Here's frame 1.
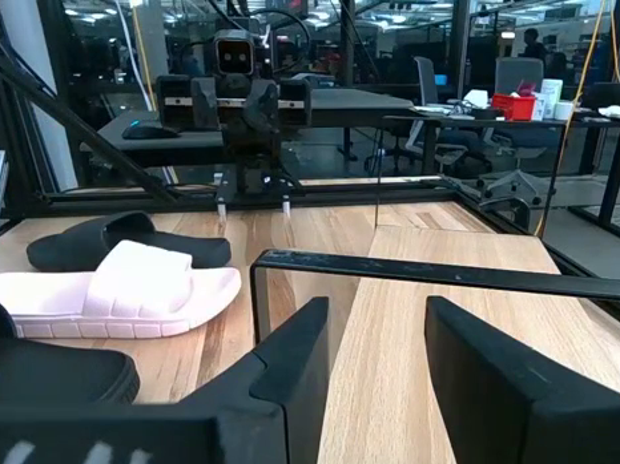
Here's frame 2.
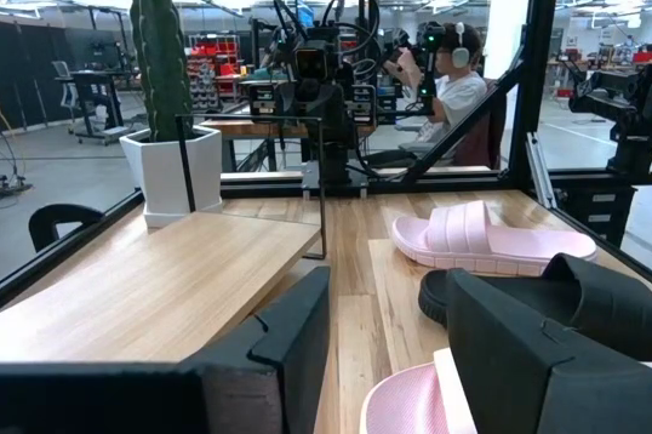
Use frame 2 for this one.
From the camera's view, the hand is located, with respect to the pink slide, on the left.
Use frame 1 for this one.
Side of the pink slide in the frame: left.
